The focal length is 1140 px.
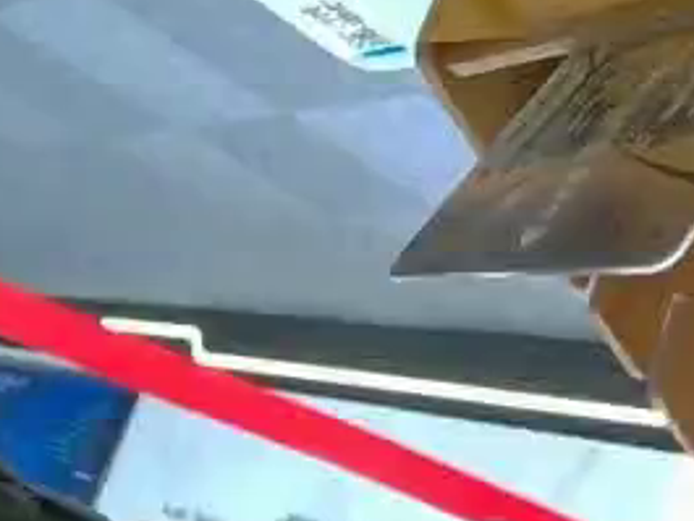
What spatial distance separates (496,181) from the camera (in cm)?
16.0

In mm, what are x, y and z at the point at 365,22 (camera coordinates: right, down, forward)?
(6, -59, 293)

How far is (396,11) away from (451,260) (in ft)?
0.477

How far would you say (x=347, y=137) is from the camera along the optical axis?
2.708 meters

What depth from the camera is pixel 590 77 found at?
168 mm

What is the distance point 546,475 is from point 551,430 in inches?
5.89

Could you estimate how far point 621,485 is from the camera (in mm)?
3312

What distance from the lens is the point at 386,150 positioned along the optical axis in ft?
8.810

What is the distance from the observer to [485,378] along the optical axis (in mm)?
3790

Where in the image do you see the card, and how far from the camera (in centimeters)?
(627, 153), 14.0 centimeters

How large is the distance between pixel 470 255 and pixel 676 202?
3.2 cm

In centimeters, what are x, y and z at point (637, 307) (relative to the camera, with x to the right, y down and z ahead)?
(6.1, 1.0, 23.5)

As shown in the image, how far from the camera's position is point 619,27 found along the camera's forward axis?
0.555ft

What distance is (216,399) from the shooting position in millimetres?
942
